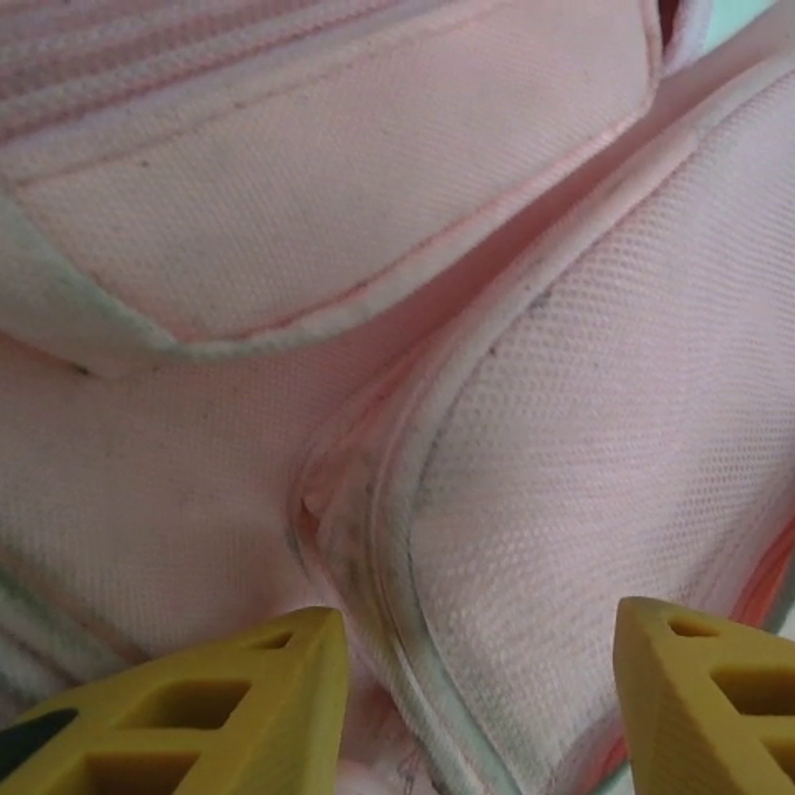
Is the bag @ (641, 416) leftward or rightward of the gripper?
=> right
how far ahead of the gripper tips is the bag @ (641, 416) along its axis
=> about 3.5 cm
